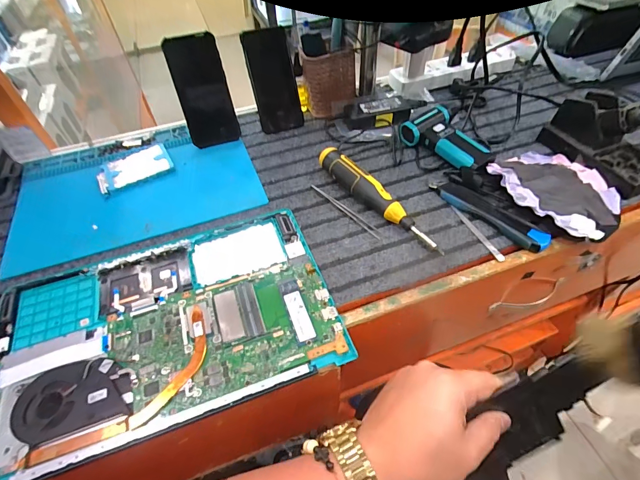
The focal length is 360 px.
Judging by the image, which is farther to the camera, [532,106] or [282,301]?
[532,106]

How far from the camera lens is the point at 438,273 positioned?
429mm

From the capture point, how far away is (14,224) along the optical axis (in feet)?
1.68

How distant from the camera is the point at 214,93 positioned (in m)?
0.59

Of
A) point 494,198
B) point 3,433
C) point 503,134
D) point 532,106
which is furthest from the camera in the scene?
point 532,106

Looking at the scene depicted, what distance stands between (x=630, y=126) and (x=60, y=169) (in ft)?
2.81

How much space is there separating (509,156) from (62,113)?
1041mm

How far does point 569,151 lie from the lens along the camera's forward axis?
21.39 inches

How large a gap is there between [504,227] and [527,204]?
0.04 meters

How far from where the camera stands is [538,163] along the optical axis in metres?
0.54

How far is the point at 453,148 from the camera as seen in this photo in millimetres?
535

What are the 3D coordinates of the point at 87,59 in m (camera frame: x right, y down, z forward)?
(-0.799, -0.619, 1.222)

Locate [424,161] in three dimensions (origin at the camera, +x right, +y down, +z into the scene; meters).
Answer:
(0.165, -0.124, 0.564)

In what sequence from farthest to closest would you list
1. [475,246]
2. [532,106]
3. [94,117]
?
[94,117] > [532,106] > [475,246]

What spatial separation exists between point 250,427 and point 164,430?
0.378 ft

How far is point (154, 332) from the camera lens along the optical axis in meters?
0.39

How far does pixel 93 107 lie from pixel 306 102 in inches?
35.63

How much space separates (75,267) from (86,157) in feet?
0.81

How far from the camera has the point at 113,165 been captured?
22.78 inches

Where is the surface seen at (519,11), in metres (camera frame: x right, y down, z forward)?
(1.172, -1.340, 2.091)

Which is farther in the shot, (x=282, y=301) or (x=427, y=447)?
(x=282, y=301)

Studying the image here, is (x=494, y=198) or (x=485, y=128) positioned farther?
(x=485, y=128)

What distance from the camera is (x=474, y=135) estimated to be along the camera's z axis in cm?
59.7
